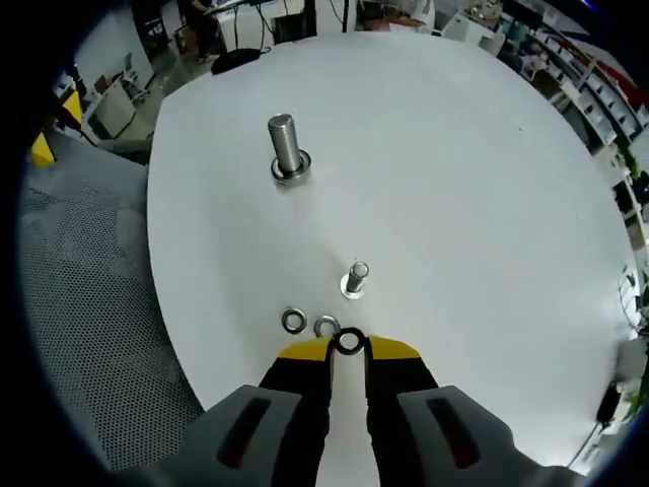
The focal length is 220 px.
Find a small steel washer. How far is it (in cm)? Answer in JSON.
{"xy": [294, 311], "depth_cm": 15.8}
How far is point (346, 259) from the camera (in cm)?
17.3
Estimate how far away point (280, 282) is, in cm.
16.5
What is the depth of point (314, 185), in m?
0.195
